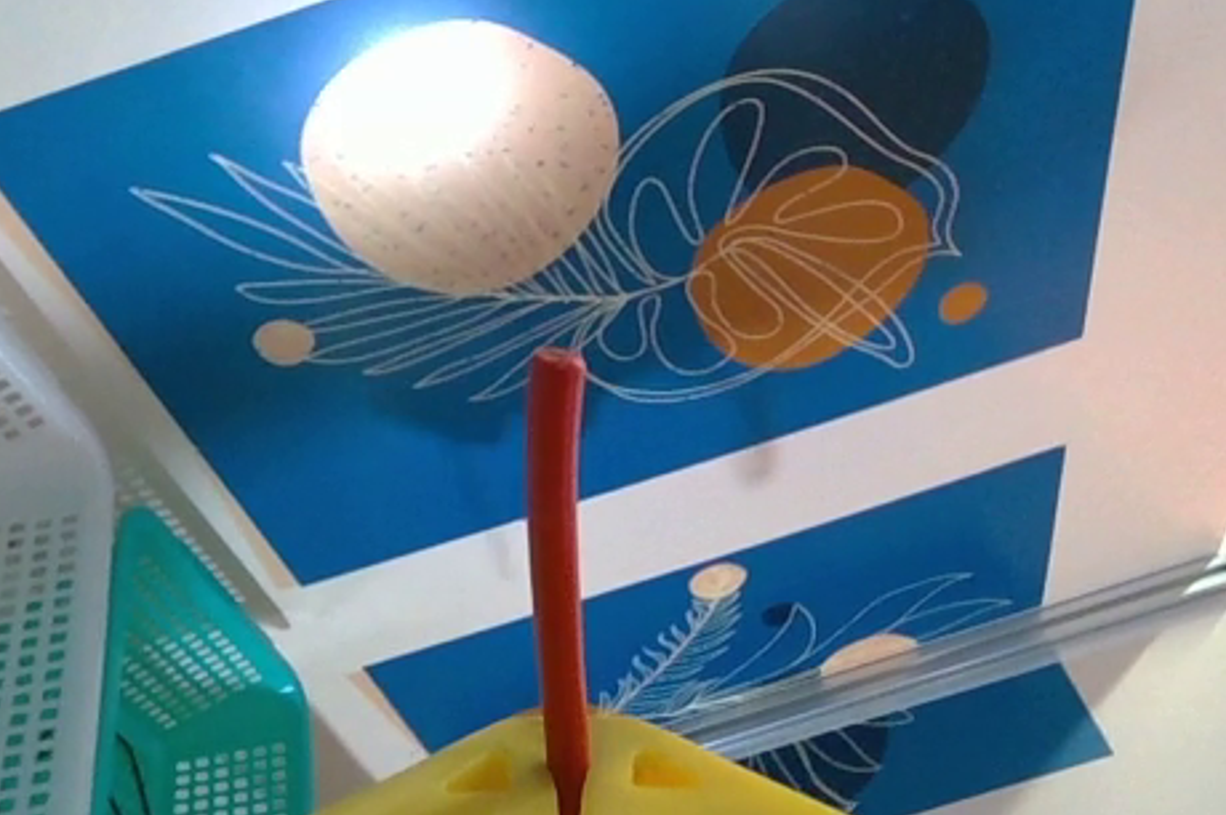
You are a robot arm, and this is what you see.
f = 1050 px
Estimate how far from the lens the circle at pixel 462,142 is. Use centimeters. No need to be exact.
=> 56
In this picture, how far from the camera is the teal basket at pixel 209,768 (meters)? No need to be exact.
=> 0.75
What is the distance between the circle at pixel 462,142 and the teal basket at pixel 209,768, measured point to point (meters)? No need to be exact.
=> 0.49
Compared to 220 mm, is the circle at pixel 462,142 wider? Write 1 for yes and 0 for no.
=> 0
